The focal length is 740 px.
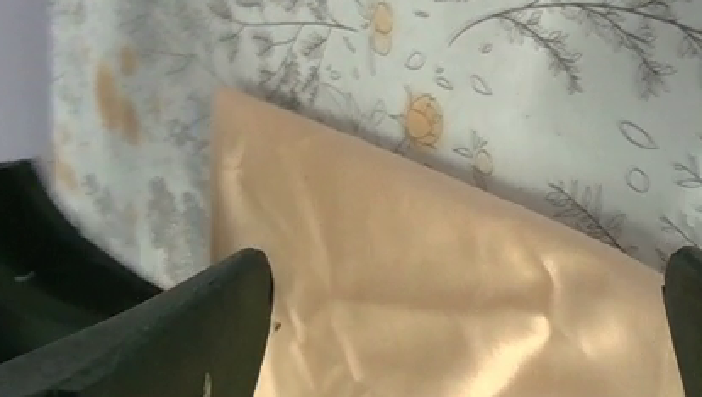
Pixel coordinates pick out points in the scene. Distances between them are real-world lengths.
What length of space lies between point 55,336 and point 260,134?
0.355 ft

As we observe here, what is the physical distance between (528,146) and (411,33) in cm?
6.0

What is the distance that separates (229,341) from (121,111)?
388 mm

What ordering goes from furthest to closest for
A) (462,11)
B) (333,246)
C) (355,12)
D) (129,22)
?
(129,22), (333,246), (355,12), (462,11)

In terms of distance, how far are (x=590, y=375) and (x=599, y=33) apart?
0.094m

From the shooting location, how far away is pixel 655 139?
0.167 meters

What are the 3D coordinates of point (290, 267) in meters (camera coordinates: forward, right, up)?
(0.332, -0.025, -0.030)

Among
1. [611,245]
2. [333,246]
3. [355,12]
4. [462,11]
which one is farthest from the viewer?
[333,246]

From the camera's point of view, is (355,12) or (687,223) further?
(355,12)

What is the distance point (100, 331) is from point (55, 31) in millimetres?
528

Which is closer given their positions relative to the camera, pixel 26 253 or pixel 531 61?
pixel 531 61

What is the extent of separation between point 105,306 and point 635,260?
0.227m

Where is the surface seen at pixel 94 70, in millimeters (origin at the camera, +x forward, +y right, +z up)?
(522, -169, 87)

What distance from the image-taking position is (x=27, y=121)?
0.672 meters

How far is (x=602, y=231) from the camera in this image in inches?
7.32

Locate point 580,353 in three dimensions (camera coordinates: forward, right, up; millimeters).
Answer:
(199, 64, -43)

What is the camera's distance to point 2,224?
317 millimetres

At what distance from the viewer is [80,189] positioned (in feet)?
1.995

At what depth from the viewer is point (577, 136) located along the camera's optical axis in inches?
7.35

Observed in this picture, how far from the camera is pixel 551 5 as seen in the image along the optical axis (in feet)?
0.608

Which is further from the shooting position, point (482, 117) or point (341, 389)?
point (341, 389)

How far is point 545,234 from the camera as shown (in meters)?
0.202

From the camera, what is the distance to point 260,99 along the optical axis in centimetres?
33.2
